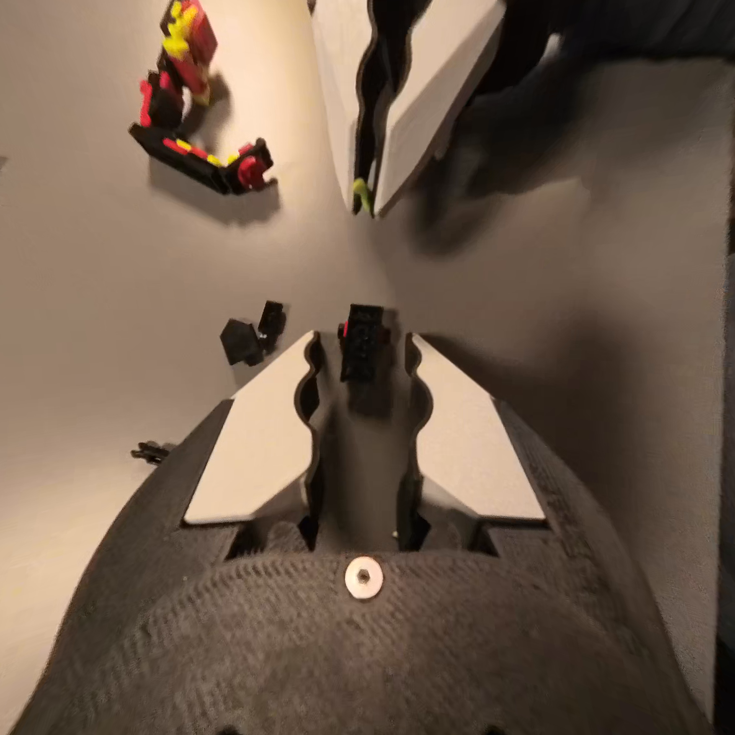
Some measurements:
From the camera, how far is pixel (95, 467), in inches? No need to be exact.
about 5 in
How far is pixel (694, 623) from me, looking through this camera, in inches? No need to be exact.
about 6 in
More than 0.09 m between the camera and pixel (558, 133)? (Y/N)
Y
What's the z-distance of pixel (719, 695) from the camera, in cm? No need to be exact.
about 26 cm
